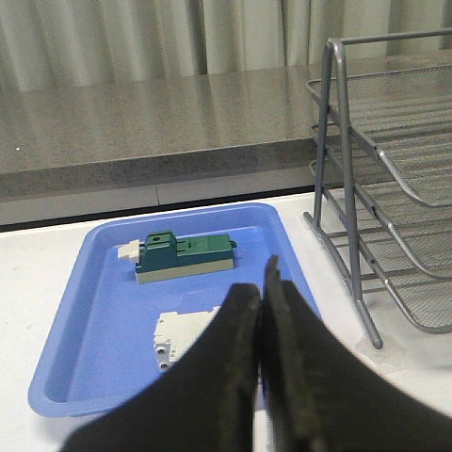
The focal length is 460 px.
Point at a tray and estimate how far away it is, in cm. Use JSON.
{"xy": [98, 358], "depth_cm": 45.6}
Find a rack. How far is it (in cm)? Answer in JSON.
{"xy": [422, 143], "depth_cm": 49.7}
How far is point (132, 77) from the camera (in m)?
1.205
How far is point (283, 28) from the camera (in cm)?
121.0
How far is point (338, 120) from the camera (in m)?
0.487
